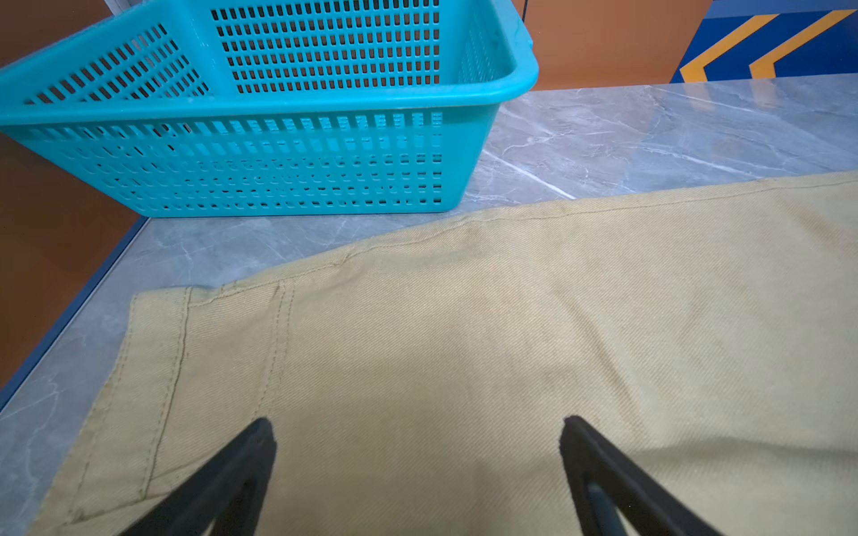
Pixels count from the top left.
Along the approach direction, how far is the cloth @ 662,313 past the fingertips? Report lengths in centimeters. Number only.
9.0
how much to nudge the hand left or right for the cloth @ 662,313
Report lengths in centimeters.
right 15.0
